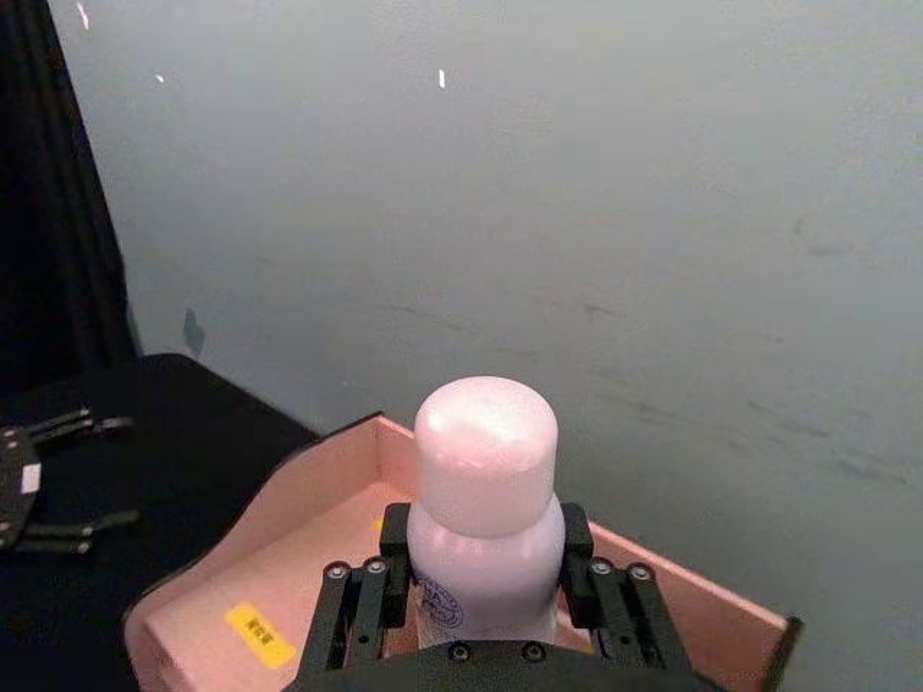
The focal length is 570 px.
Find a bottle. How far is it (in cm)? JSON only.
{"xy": [485, 525], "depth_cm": 13.0}
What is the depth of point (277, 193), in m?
0.565
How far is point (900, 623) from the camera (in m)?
0.303
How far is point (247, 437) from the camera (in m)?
0.636
